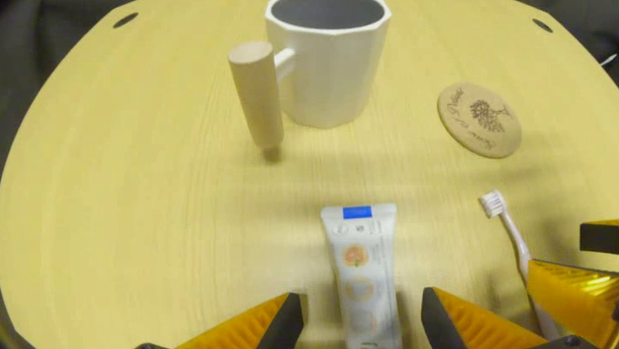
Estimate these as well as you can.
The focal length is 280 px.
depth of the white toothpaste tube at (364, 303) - 14.5 cm
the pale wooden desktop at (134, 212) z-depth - 19.0 cm
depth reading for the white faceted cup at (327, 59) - 15.2 cm
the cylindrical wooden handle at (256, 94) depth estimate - 13.4 cm
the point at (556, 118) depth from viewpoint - 22.2 cm
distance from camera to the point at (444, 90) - 23.5 cm
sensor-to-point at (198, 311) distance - 15.5 cm
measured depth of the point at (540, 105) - 23.1 cm
